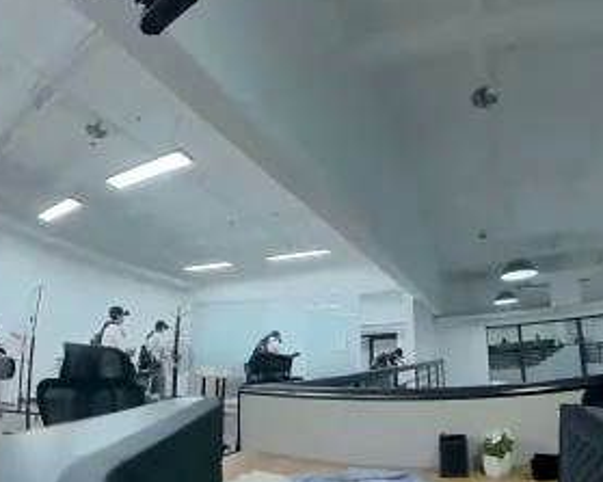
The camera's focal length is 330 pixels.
The distance from the camera to the spot at (599, 171) is 3.15 m.
Seen from the camera, the spot at (325, 39) lies at a depth of 2.24 m.
The depth of the spot at (448, 215) is 4.72 m.
The estimated depth of the spot at (405, 124) from the camera is 3.27 m.
The camera is separated from the spot at (457, 182) by 3.96 m.
The estimated depth of the spot at (569, 50) from the camera is 2.01 m.
The spot at (238, 264) lies at roughly 7.08 m from the camera.
